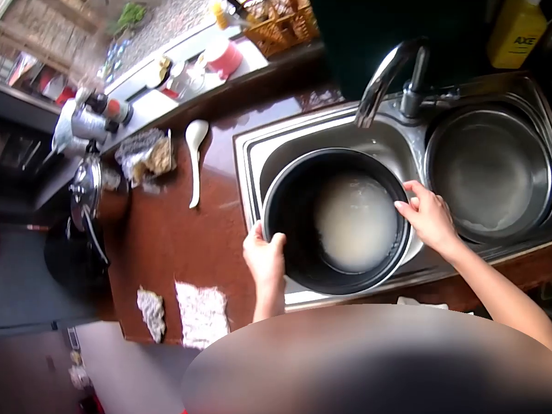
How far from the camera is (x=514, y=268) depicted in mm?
425

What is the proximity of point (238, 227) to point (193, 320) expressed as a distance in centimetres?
28.7

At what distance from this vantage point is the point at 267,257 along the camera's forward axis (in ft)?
1.336

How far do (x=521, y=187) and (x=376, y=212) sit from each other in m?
0.415

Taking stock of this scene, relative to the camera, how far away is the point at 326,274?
20.99 inches

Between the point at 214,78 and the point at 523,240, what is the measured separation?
0.811 metres

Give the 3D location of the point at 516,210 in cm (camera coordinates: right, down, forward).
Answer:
(56.7, 0.9, 50.0)

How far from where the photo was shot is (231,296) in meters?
0.663

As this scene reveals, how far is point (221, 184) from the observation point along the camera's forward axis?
2.302 feet

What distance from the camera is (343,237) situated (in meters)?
0.523

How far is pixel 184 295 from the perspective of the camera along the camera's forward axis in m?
0.707

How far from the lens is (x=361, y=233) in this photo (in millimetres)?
503

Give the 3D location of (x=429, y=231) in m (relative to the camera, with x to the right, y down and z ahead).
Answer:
(0.207, 0.034, 0.345)

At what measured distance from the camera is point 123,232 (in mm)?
835

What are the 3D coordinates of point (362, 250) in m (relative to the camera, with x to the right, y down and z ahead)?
(0.157, 0.081, 0.501)
